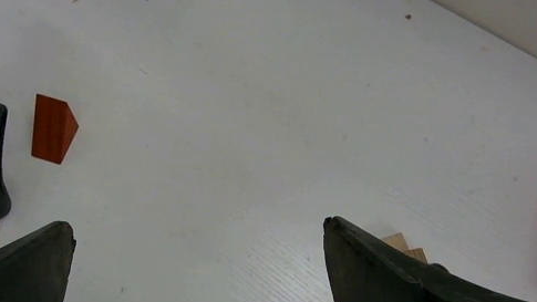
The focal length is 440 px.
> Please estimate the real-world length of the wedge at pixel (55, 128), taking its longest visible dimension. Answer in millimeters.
around 58 millimeters
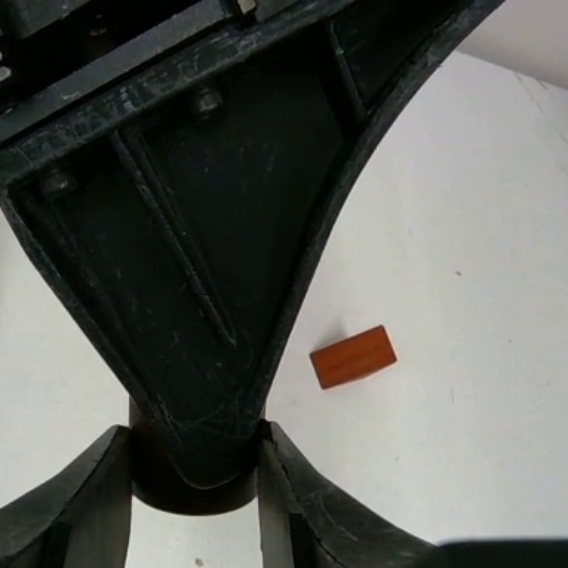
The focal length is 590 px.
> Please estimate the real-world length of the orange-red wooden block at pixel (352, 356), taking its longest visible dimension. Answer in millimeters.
around 58 millimeters
